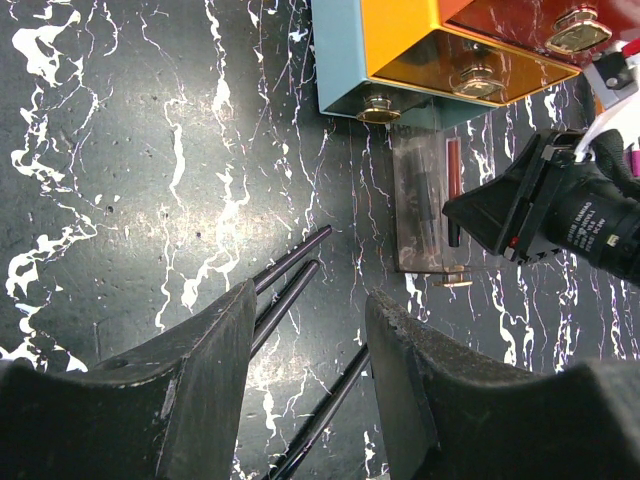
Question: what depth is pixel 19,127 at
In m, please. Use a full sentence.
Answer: The range from the camera to pixel 19,127 is 0.251 metres.

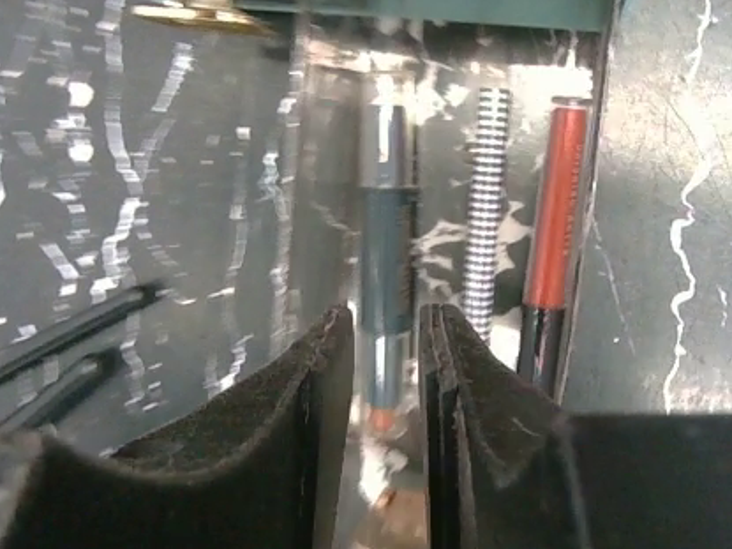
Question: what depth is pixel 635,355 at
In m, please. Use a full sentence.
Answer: The range from the camera to pixel 635,355 is 0.226 metres.

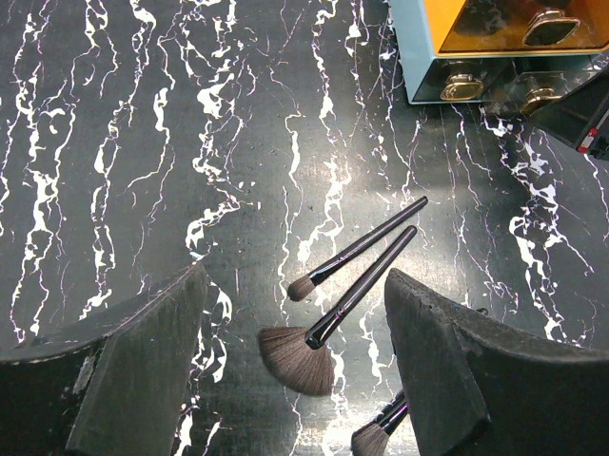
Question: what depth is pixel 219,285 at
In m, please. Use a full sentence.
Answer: The range from the camera to pixel 219,285 is 0.344 metres.

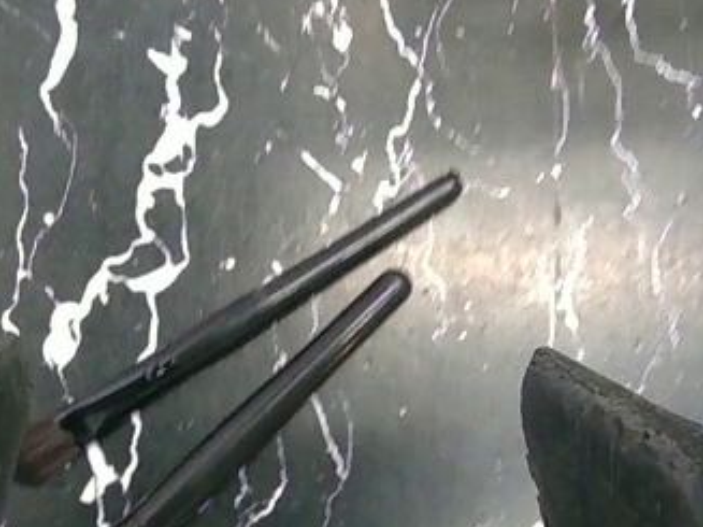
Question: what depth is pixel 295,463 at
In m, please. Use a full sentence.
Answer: The range from the camera to pixel 295,463 is 0.256 metres.

